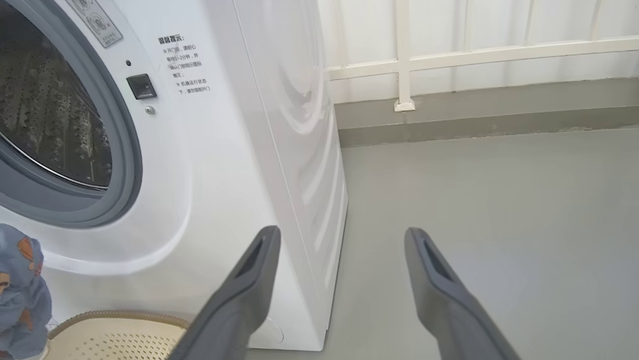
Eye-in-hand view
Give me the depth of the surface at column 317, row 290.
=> Roughly 48.9 centimeters
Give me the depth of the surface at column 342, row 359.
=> Roughly 50.3 centimeters
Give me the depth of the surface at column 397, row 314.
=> Roughly 55.3 centimeters
